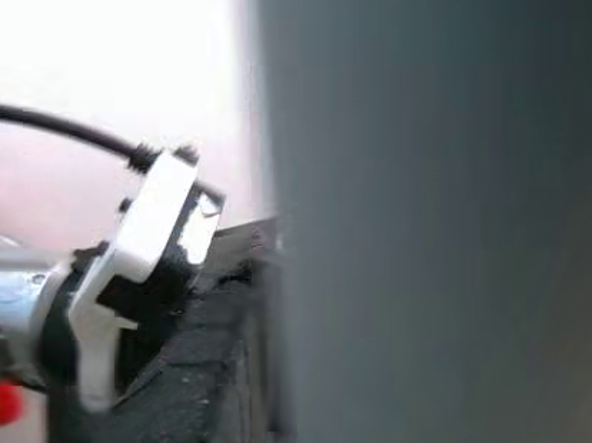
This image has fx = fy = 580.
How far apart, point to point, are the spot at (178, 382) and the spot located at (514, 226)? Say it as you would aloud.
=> forty-three millimetres
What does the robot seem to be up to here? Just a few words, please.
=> unclear, view mostly blocked
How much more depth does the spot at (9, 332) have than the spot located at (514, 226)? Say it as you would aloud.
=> one hundred ninety-eight millimetres
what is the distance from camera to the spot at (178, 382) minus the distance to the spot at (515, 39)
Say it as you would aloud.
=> twenty-seven millimetres
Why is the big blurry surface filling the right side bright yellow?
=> It isn't yellow; the big blurry surface on the right is dark grey.
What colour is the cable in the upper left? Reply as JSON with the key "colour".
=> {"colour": "black"}
